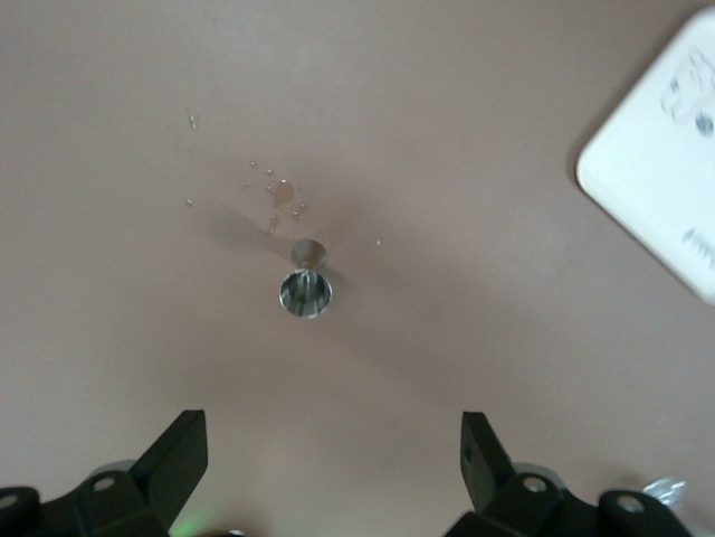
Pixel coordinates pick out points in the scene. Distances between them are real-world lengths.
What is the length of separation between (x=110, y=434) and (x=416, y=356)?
410 mm

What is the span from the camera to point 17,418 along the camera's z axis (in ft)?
1.759

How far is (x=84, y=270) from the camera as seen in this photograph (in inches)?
19.03

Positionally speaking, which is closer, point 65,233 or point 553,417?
point 65,233

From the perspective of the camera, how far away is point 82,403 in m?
0.538

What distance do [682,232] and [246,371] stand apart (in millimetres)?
576

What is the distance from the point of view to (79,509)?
3.89 inches

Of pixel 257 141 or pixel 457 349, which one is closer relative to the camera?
pixel 257 141

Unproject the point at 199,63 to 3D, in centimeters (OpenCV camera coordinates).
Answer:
(-16.0, -20.8, 42.6)

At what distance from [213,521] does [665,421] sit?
68.5 centimetres

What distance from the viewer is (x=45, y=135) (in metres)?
0.434

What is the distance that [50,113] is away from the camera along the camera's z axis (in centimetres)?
42.8

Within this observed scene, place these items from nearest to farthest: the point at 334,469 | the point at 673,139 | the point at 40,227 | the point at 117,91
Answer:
the point at 117,91, the point at 40,227, the point at 673,139, the point at 334,469

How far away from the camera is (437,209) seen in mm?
501

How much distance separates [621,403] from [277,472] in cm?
50.5

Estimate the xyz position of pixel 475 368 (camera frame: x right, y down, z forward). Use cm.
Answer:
(15.3, 12.7, 57.9)

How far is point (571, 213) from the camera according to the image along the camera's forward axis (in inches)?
20.41
